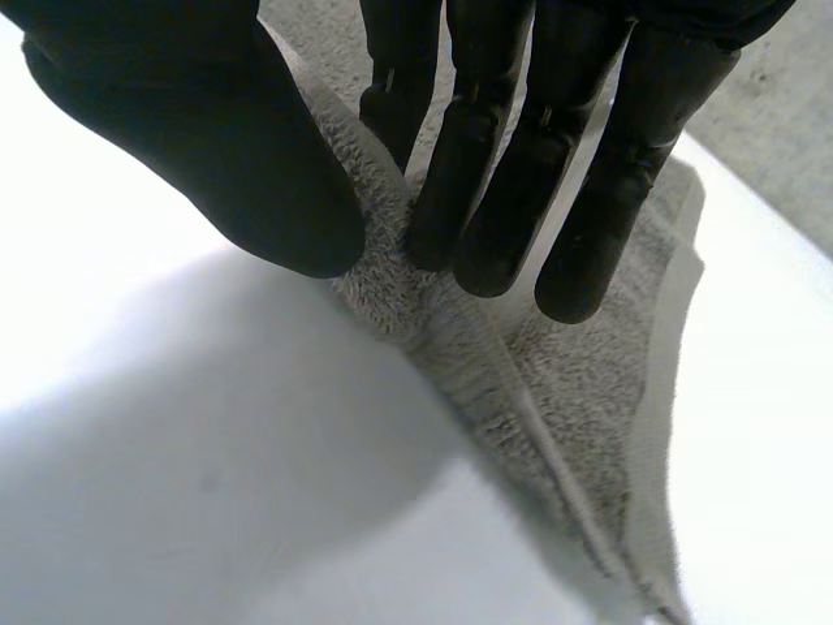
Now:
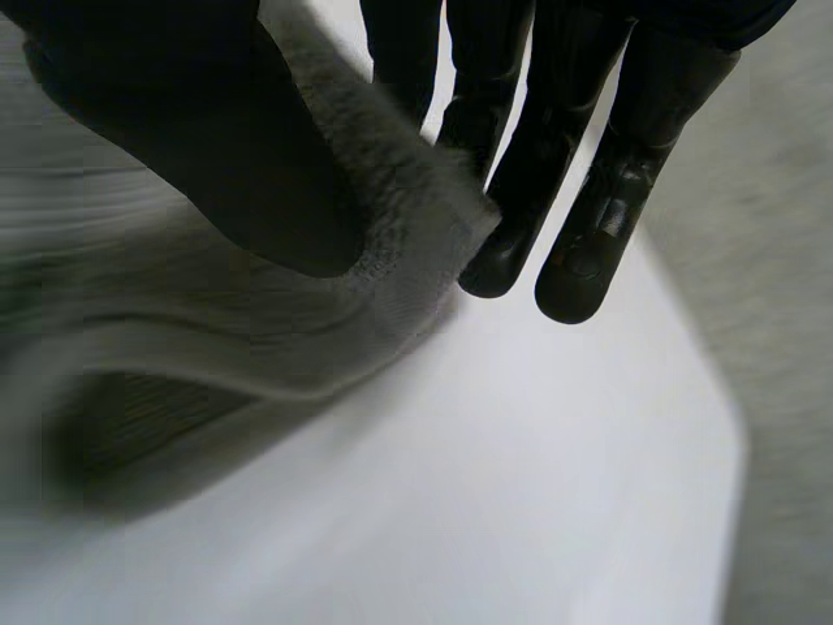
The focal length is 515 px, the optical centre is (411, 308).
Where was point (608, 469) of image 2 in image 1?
out of view
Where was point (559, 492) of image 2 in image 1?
out of view
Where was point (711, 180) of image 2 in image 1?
out of view
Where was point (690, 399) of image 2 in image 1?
out of view
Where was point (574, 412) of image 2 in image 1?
out of view
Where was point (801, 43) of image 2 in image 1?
out of view
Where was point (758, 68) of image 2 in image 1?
out of view
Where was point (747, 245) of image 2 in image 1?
out of view
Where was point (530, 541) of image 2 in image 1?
out of view
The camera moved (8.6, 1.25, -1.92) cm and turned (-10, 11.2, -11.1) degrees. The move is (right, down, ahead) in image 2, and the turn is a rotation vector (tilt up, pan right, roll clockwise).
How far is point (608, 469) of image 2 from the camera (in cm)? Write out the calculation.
Same point in image 1: out of view, so can't triangulate
Depth by eye ≈ 43.5 cm
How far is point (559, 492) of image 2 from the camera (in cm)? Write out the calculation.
Same point in image 1: out of view, so can't triangulate
Depth by eye ≈ 39.0 cm
